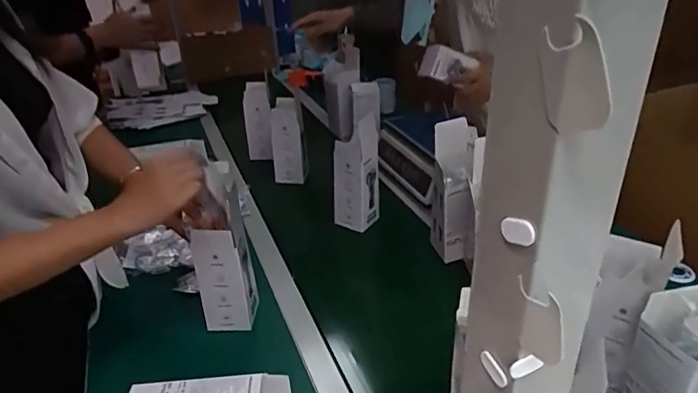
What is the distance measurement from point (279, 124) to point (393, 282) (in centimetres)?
44.6

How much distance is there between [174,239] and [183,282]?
0.130m

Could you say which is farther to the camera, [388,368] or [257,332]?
[388,368]

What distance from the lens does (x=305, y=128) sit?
1.145 m

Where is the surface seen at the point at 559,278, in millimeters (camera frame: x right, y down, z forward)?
(84, 33, 202)

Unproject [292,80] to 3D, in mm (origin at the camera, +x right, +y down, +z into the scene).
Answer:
(-229, -468, 2049)

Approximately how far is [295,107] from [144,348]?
0.567 metres

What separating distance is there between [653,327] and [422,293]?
1.541 feet

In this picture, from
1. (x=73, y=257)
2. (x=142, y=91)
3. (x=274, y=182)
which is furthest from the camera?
(x=142, y=91)

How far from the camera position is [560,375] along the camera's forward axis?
16.28 inches

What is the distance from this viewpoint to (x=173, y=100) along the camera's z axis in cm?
167.5

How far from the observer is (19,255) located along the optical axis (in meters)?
0.533

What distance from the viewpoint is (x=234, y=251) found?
713 mm

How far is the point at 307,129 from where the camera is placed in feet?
3.763

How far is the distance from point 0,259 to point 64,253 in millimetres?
59

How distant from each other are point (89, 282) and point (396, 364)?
1.837 ft

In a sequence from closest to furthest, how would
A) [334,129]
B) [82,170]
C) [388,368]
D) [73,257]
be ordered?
[73,257], [82,170], [388,368], [334,129]

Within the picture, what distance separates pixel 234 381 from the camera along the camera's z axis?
2.047ft

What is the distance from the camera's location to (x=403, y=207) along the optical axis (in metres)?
1.077

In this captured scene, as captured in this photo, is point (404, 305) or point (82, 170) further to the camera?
point (404, 305)

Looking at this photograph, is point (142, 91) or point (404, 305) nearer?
point (404, 305)

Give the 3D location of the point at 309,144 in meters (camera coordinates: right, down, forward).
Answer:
(-0.089, -0.118, 1.152)

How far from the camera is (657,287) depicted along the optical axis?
0.564 m
